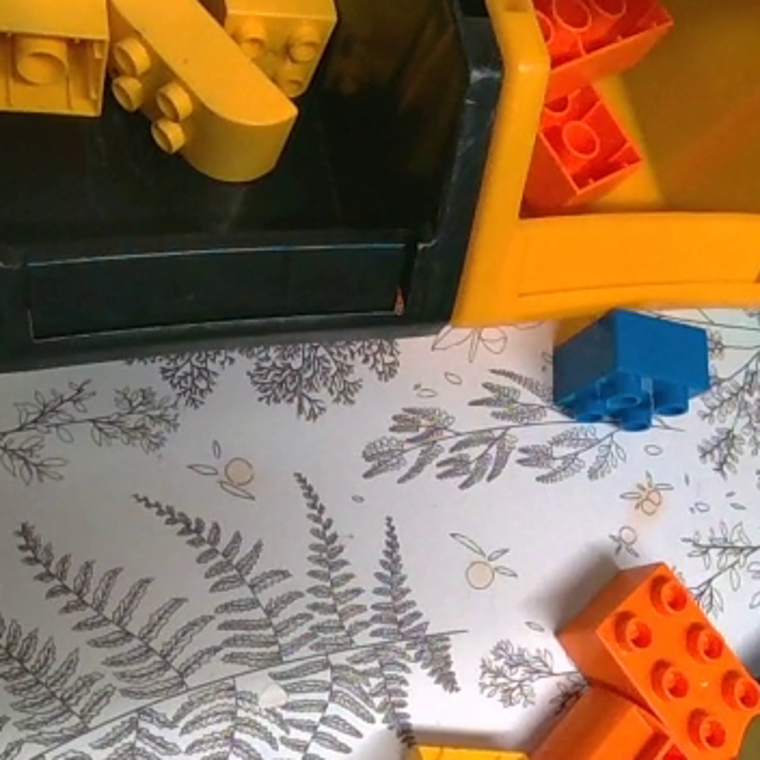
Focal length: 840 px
After a pan to centre the black container @ (208, 299) that stops halfway, on which side of centre does the black container @ (208, 299) remain, right or left?
1. right
2. left
Answer: 2.
If the gripper swept sideways toward the lone blue brick @ (631, 363), which of its sides, right or left, would the gripper reach first, as seen from the camera?
1. right
2. left
Answer: 2.
Hooking the black container @ (208, 299) and towing it rightward across the picture would take it which way, away from the centre or toward the centre?
1. toward the centre
2. away from the centre
Answer: 1.
